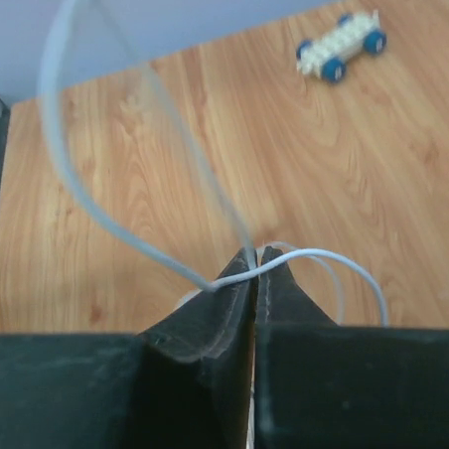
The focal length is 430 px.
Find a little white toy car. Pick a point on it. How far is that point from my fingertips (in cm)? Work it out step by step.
Where the fingertips would meet: pixel (255, 259), depth ≈ 14.9 cm
Little white toy car: pixel (325, 54), depth ≈ 48.1 cm
Forward = object depth - fingertip depth = 48.1 - 14.9 = 33.2 cm
Right of the fingertips ≈ 6.5 cm
Down from the fingertips ≈ -19.2 cm
Total distance = sqrt(forward^2 + right^2 + down^2) = sqrt(33.2^2 + 6.5^2 + (-19.2)^2) = 38.9 cm
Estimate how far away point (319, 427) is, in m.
0.029
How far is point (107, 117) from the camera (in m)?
0.532
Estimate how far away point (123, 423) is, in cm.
3.3
